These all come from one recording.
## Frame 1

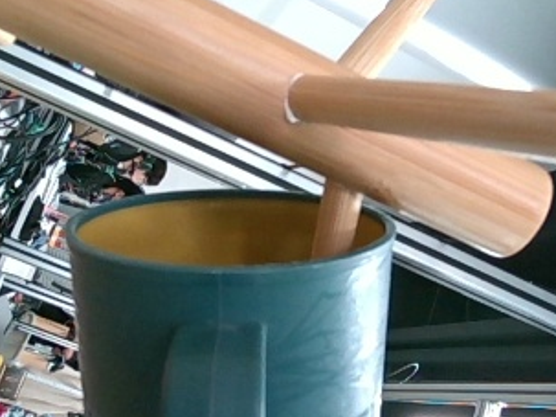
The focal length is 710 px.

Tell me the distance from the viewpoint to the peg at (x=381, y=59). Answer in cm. 17.9 cm.
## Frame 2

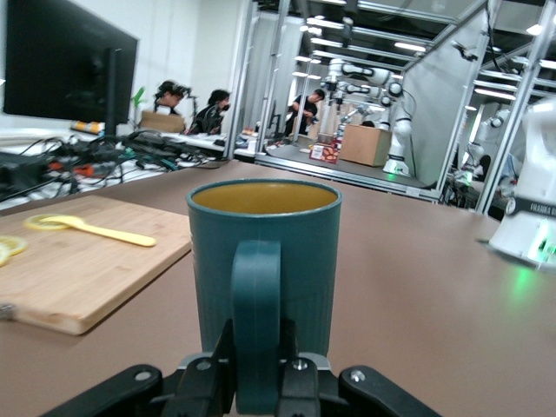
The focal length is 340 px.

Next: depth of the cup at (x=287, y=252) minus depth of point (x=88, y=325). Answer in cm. -15.1 cm.
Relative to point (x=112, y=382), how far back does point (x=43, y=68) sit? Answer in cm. 73.3 cm.
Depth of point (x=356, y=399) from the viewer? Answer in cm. 10.2 cm.
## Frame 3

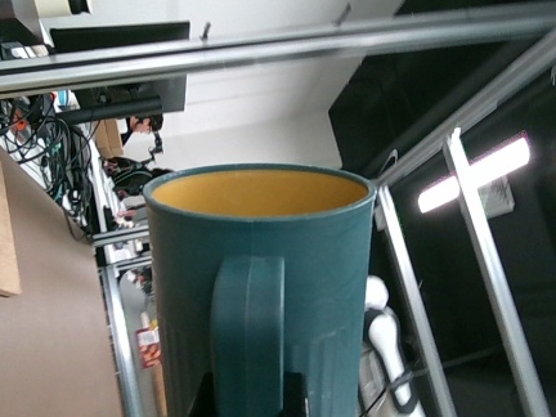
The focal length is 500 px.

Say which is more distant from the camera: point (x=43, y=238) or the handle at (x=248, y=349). Point (x=43, y=238).
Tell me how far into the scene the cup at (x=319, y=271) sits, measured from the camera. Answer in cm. 14.2 cm.
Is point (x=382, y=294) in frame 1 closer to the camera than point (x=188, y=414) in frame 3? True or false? False.
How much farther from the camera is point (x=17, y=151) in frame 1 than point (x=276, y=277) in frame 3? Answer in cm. 128.5 cm.
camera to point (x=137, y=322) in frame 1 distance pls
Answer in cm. 13.9 cm.
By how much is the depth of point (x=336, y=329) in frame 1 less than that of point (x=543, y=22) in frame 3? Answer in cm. 80.0 cm.
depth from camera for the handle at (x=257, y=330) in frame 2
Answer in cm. 12.4 cm.
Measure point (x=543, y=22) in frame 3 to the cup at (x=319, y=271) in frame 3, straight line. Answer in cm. 101.2 cm.
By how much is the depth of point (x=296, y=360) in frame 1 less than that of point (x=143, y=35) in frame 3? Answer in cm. 105.2 cm.
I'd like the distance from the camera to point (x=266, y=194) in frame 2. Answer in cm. 20.1 cm.
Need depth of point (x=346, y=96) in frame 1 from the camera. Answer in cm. 13.7 cm.
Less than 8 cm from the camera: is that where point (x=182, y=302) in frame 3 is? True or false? False.
